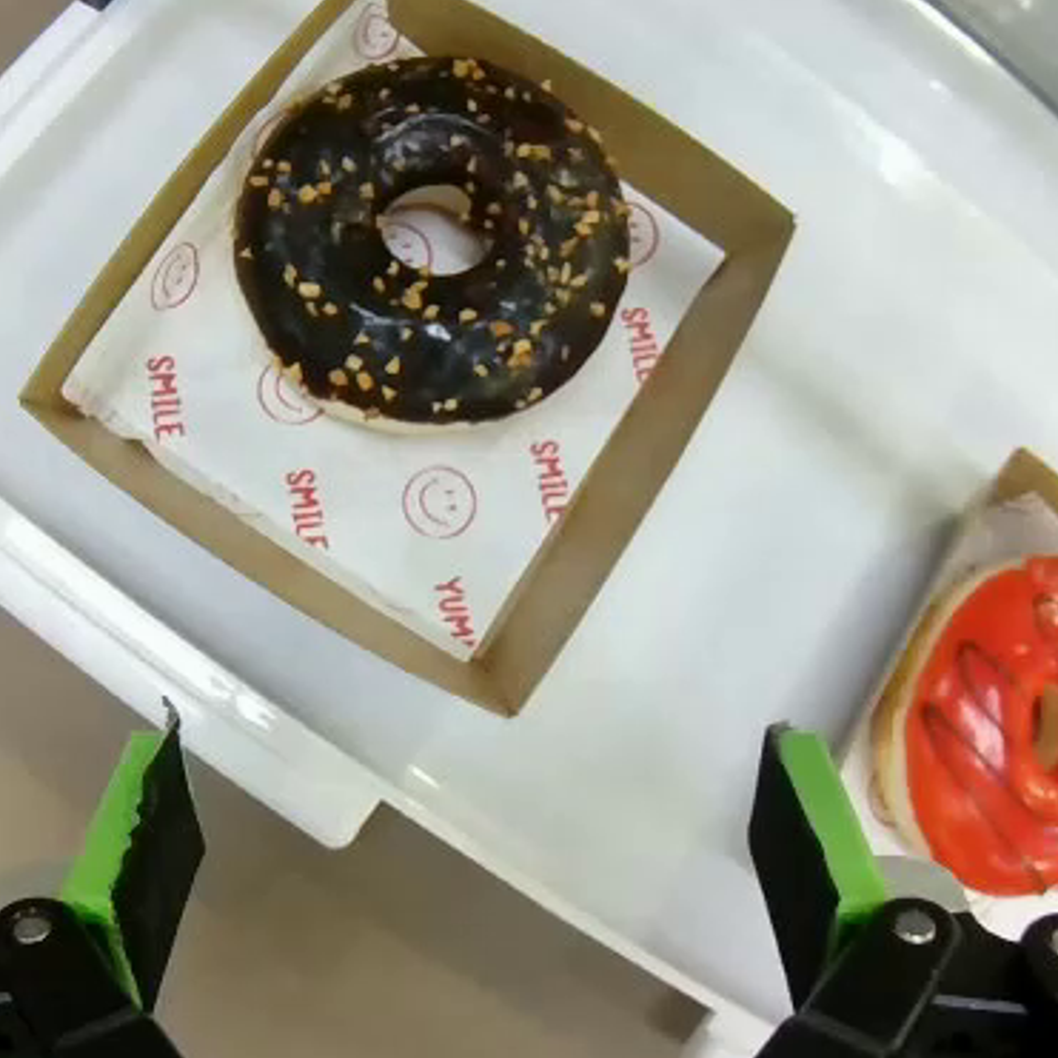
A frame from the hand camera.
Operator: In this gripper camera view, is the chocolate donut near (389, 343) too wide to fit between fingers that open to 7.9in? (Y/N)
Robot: N
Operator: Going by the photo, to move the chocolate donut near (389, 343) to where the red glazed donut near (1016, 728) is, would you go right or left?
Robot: right
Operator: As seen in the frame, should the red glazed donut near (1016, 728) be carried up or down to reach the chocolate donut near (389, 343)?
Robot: up
